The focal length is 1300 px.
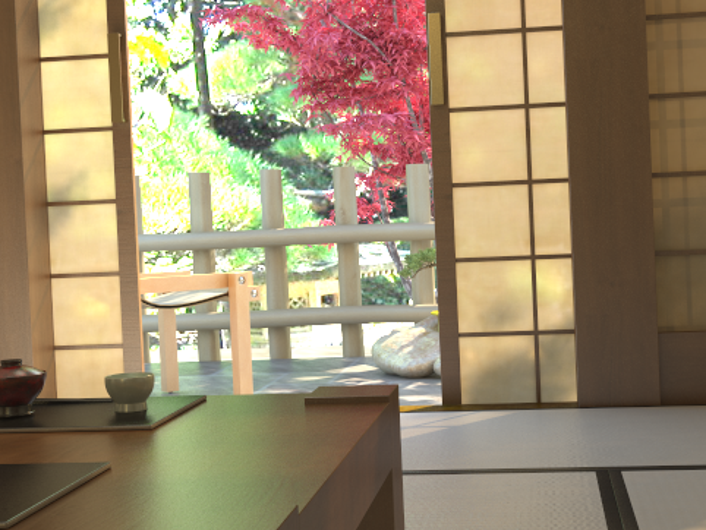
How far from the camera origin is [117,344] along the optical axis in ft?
14.8

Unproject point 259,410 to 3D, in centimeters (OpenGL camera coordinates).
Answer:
(-14, -22, -193)

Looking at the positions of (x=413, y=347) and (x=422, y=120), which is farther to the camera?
(x=422, y=120)

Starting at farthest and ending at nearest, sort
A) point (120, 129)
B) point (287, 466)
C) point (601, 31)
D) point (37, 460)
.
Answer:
point (120, 129)
point (601, 31)
point (37, 460)
point (287, 466)

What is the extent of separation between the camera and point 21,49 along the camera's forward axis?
14.2 feet

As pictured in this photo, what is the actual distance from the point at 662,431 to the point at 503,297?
0.89m

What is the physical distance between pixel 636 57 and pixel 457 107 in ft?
2.02

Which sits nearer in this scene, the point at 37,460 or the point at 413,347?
the point at 37,460

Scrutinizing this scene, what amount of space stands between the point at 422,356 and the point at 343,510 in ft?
14.5

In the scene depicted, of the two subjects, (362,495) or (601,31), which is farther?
(601,31)

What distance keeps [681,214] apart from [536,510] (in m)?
1.70

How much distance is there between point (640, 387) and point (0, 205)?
2168mm

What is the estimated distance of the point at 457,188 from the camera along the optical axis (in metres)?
4.31

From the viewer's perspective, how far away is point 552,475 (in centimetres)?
304

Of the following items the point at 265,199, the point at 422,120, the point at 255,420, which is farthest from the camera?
the point at 422,120

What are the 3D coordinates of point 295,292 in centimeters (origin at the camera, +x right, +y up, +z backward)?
(-47, -22, -1054)

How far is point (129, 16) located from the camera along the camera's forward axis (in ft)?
33.9

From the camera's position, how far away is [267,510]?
1.21 metres

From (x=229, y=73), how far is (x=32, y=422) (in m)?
8.79

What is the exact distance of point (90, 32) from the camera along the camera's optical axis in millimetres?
4477

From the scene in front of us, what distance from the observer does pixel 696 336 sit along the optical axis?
4.07 meters

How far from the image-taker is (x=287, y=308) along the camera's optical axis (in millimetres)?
7096

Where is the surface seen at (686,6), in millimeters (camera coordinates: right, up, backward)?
(1054, 817, -4081)
